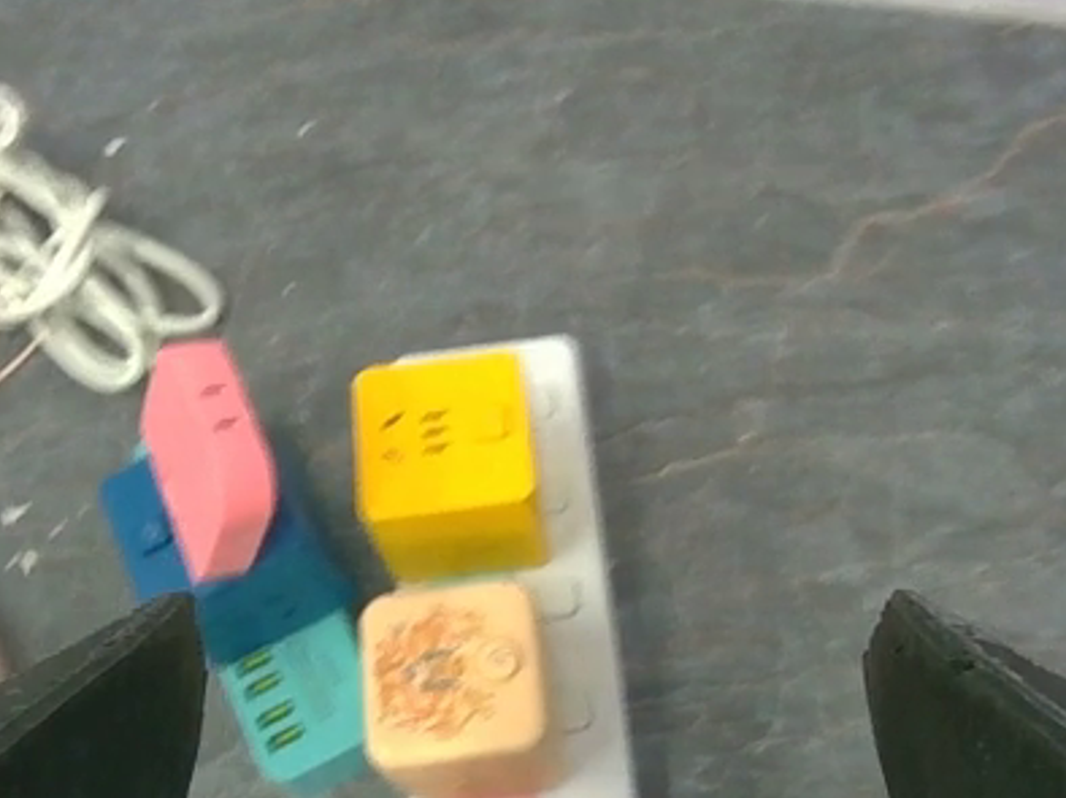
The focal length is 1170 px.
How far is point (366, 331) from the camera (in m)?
0.53
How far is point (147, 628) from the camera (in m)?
0.13
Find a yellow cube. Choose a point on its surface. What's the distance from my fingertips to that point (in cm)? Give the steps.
Where the fingertips would meet: at (533, 614), depth ≈ 15.0 cm
Yellow cube: at (445, 439), depth ≈ 39.4 cm
Forward = object depth - fingertip depth = 39.4 - 15.0 = 24.4 cm
Right of the fingertips ≈ -3.2 cm
Down from the fingertips ≈ -3.1 cm
Total distance = sqrt(forward^2 + right^2 + down^2) = sqrt(24.4^2 + (-3.2)^2 + (-3.1)^2) = 24.8 cm
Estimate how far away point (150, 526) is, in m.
0.39
